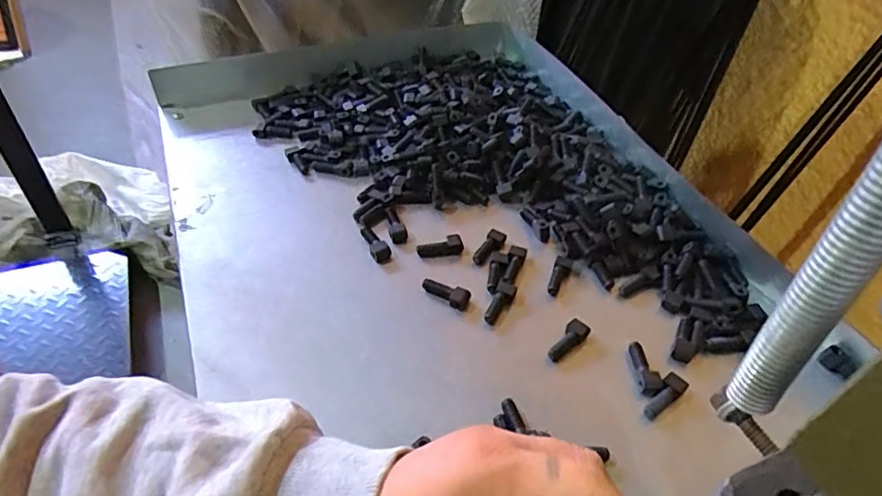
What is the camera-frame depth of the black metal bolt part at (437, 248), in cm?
43.9
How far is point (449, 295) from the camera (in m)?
0.400
